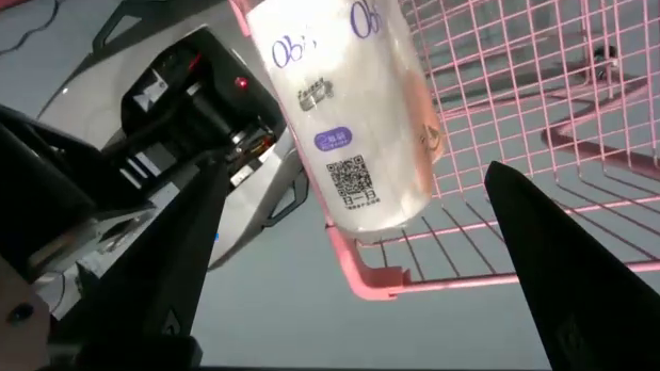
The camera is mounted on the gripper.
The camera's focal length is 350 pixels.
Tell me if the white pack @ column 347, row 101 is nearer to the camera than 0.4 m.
Yes.

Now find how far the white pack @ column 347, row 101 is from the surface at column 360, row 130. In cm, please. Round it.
Roughly 2 cm.

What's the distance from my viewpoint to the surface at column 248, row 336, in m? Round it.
Roughly 1.08 m.

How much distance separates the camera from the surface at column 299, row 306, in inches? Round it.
Depth: 39 in.

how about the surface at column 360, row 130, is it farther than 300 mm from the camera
No.

